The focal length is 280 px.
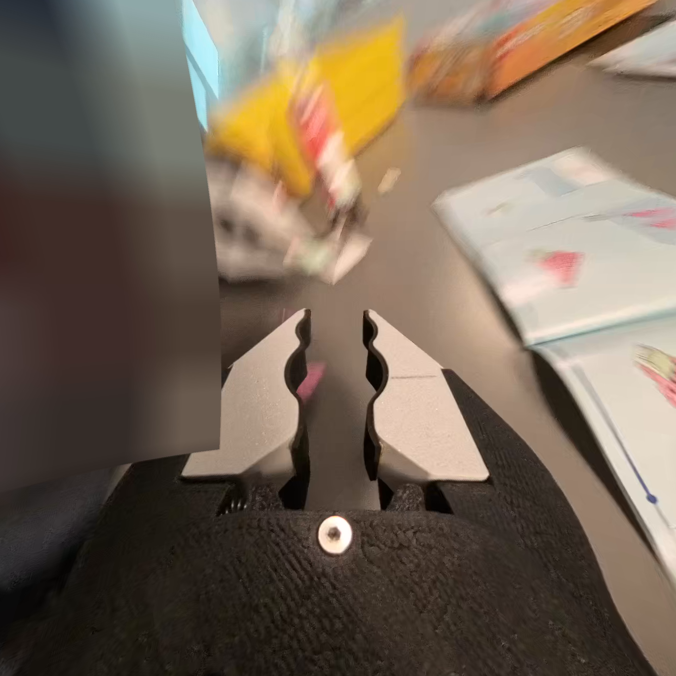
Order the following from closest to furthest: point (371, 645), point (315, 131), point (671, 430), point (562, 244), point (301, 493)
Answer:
1. point (371, 645)
2. point (671, 430)
3. point (301, 493)
4. point (562, 244)
5. point (315, 131)

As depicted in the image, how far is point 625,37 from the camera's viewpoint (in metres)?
0.36

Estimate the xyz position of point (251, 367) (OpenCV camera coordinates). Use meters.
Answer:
(-0.029, 0.010, 0.096)

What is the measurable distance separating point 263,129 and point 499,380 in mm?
400

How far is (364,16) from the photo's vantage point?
1862mm

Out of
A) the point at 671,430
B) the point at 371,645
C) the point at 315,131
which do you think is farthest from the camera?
the point at 315,131

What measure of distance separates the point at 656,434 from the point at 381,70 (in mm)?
509

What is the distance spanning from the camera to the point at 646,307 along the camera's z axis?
15.8 centimetres

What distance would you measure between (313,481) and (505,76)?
535mm

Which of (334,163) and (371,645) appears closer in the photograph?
(371,645)

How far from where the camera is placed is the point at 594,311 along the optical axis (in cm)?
16.4

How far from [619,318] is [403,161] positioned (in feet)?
1.02

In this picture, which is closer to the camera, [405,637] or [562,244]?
[405,637]

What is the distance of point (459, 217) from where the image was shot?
26.4cm

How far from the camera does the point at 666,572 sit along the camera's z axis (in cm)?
10.7

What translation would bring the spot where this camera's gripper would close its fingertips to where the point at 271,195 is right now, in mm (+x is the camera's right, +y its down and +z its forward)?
(-41, -76, 26)

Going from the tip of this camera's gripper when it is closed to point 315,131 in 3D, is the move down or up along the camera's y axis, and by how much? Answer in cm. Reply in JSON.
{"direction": "up", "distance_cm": 17.1}

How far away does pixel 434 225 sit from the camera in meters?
0.27

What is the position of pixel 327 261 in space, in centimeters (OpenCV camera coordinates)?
(-1.1, -8.0, 29.7)

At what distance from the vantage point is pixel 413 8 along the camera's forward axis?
5.274ft

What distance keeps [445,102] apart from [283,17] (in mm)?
2445

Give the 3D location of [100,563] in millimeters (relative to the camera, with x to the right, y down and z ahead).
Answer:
(-42, 40, 50)

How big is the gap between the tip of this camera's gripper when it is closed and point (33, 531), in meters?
0.38

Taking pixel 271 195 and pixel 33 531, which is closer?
pixel 271 195

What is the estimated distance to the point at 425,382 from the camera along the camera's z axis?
89 millimetres

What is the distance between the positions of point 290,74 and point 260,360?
0.25 meters

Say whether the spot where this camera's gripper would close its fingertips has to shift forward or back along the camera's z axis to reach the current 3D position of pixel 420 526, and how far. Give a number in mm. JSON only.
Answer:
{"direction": "back", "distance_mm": 102}
